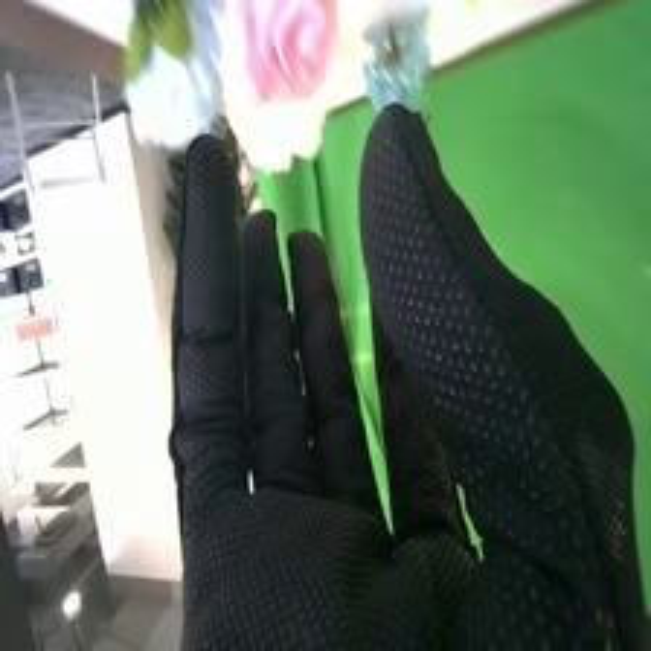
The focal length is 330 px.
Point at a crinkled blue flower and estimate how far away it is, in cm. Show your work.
Pixel: (399, 65)
Edges: (366, 62), (427, 57)
Size in the image = sqrt((427 - 366)^2 + (62 - 57)^2) = 61 px
Real size: about 4.0 cm
Depth = focal length * real size / size in the image = 330 * 4.0 / 61 = 21.6 cm
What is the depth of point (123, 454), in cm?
290.7
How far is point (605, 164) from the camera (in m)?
0.953
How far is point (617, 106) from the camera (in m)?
0.923
